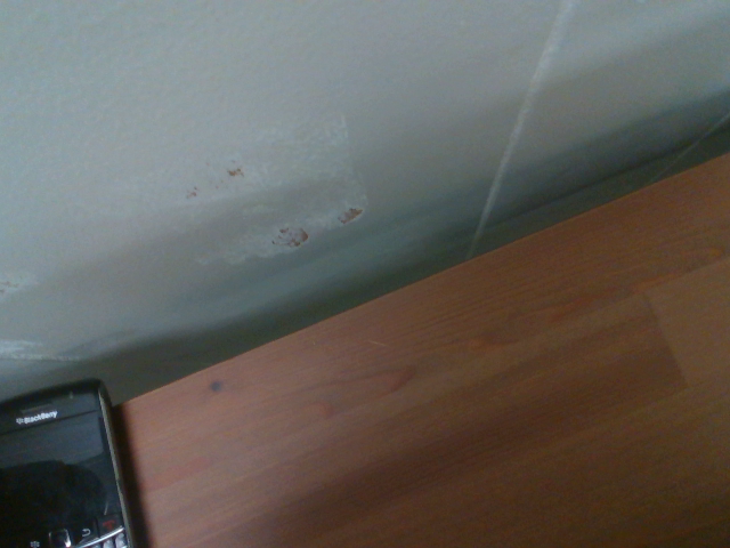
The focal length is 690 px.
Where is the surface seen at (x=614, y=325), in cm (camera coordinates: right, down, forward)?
(10.9, 2.6, 30.6)

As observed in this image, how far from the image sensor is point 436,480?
0.988ft

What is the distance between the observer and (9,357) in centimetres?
29.5

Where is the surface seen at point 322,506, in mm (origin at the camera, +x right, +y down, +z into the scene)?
(-19, 104, 302)

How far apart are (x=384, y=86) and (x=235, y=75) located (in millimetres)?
49

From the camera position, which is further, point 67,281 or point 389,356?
point 389,356

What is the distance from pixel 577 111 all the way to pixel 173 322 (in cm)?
21.5

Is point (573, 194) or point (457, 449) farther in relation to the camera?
point (573, 194)

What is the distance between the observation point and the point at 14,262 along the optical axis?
0.198 m

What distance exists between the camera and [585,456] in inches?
11.78

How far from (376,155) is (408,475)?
0.480 feet

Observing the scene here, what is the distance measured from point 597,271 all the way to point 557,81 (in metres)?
0.106

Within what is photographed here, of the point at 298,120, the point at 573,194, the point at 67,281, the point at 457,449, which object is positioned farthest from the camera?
the point at 573,194

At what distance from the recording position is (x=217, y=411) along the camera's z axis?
1.017ft

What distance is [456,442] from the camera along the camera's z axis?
0.303 m

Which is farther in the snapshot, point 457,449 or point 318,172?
point 457,449

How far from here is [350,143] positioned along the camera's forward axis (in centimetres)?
21.2

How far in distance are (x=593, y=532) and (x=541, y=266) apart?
0.377 feet

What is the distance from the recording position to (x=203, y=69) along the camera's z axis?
0.140m

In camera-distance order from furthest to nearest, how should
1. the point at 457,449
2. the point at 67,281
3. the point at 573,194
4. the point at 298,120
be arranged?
the point at 573,194 → the point at 457,449 → the point at 67,281 → the point at 298,120

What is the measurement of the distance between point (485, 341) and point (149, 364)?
223 mm

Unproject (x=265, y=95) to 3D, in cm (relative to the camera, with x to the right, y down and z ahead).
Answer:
(-2.4, -4.0, 16.1)

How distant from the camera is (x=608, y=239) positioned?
0.311 meters
